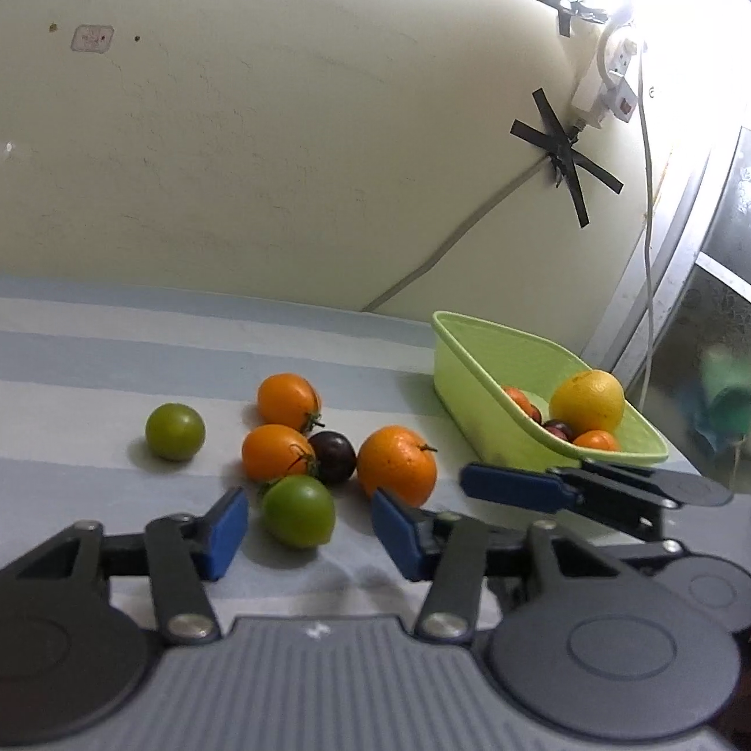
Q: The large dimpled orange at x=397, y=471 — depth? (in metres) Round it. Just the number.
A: 0.18
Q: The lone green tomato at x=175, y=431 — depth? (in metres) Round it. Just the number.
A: 0.18
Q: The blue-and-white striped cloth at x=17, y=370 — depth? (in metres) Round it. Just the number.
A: 0.20
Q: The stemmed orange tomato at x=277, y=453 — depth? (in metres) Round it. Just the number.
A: 0.18
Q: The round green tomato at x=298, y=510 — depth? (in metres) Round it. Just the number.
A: 0.16
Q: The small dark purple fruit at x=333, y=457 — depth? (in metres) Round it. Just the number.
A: 0.20
